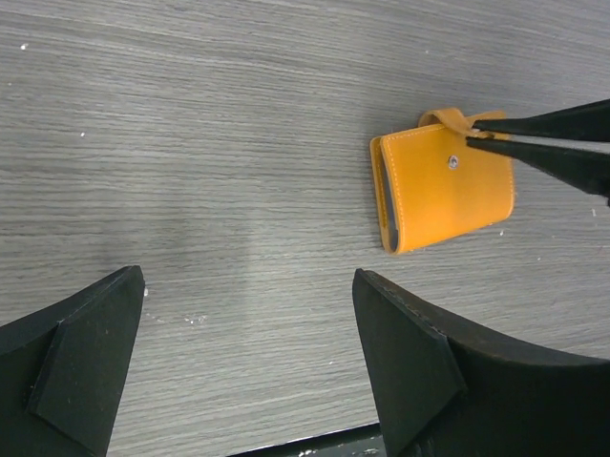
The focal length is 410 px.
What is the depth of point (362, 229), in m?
0.263
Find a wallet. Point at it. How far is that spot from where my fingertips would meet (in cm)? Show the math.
Where the fingertips would meet: pixel (245, 280), depth: about 14.9 cm
Wallet: pixel (443, 180), depth: about 26.0 cm
Forward = object depth - fingertip depth = 26.0 - 14.9 = 11.1 cm
Right of the fingertips: about 12.3 cm
Down from the fingertips: about -4.9 cm
Straight-line distance = sqrt(forward^2 + right^2 + down^2) = sqrt(11.1^2 + 12.3^2 + (-4.9)^2) = 17.3 cm
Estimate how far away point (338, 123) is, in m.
0.252
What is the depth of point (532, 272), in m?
0.326
